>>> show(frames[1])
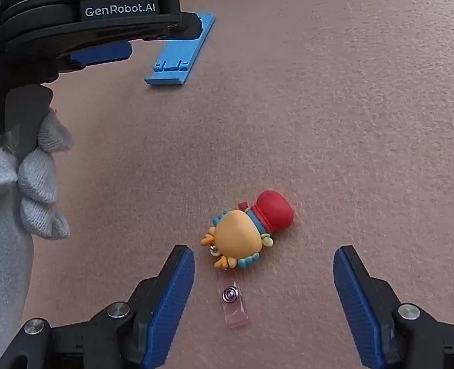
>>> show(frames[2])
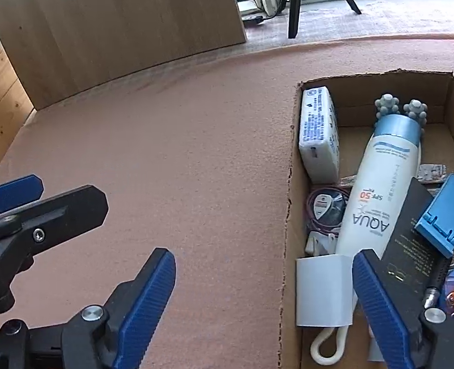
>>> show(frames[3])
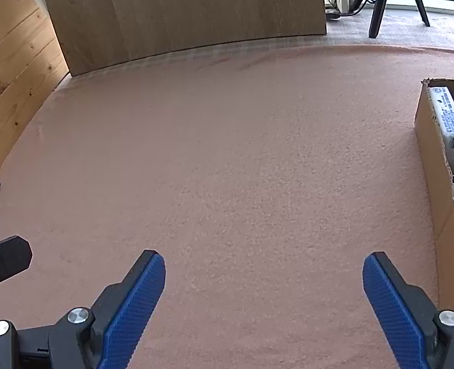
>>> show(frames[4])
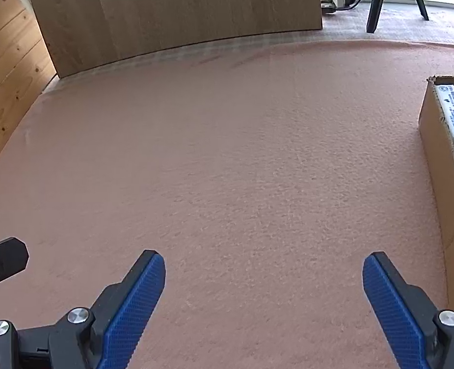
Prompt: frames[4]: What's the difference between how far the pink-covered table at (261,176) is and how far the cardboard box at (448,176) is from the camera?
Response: My estimate is 99 mm.

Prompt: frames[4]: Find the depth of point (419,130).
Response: 266 mm, roughly.

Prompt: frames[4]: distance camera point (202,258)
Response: 253 mm or so.

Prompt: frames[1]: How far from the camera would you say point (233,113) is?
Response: Estimated at 195 mm.

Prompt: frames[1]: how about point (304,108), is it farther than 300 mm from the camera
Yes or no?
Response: no

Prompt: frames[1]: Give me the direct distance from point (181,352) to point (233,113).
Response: Straight line: 154 mm.

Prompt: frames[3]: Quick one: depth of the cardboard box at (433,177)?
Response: Close to 222 mm.

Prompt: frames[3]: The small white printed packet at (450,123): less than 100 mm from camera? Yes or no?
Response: no

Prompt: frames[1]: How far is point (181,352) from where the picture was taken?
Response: Maybe 158 mm.

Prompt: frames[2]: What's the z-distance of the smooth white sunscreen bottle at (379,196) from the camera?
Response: That's 200 mm.

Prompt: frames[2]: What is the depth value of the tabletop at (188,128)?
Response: I'd estimate 389 mm.

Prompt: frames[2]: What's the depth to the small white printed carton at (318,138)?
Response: The small white printed carton at (318,138) sits about 225 mm away.

